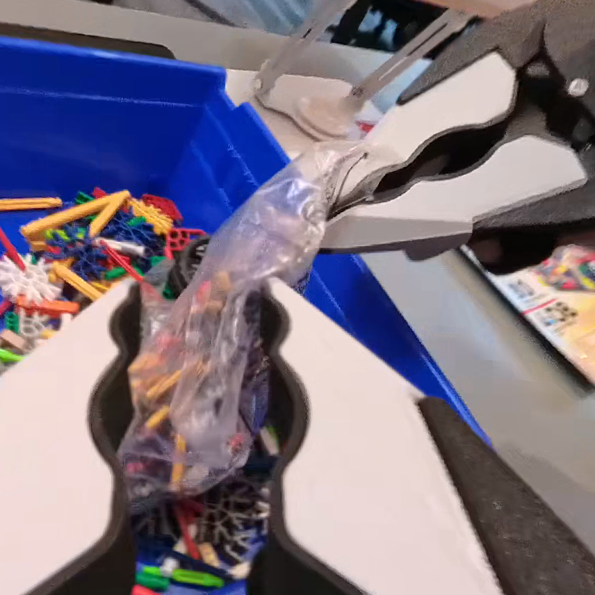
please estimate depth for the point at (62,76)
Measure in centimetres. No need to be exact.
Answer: 31 centimetres.
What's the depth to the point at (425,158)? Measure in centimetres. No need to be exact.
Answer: 24 centimetres.
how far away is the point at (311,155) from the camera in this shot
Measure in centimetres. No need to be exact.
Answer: 19 centimetres.
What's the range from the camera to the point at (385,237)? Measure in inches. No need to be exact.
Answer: 9 inches.
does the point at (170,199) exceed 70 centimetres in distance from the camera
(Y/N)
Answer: N.
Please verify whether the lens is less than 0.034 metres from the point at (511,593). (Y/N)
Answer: N.
